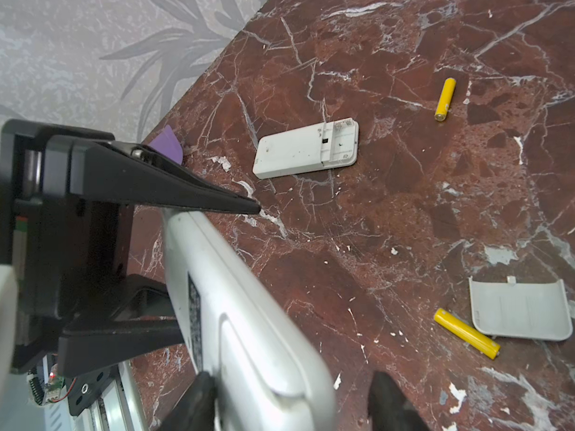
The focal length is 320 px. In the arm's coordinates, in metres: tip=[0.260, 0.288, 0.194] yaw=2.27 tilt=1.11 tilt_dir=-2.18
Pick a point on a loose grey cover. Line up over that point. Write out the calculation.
Loose grey cover: pixel (519, 311)
Spot straight below the gripper: (284, 386)
Error right in the image ≈ 0.090 m
Error up in the image ≈ 0.051 m
Image right, in the arm's axes = (cos(yaw), sin(yaw)) = (cos(2.27), sin(2.27)) = (-0.644, 0.765)
Image up, in the arm's axes = (-sin(yaw), cos(yaw)) = (-0.765, -0.644)
Move = error right × image right + error up × image up = 0.090 × (-0.644, 0.765) + 0.051 × (-0.765, -0.644) = (-0.097, 0.036) m
Target = tip + move = (0.260, 0.288) + (-0.097, 0.036) = (0.163, 0.324) m
Length of the move = √((-0.097)² + 0.036²) = 0.103 m
Lined up to begin with (within 0.02 m)? 0.103 ≥ 0.02, so no
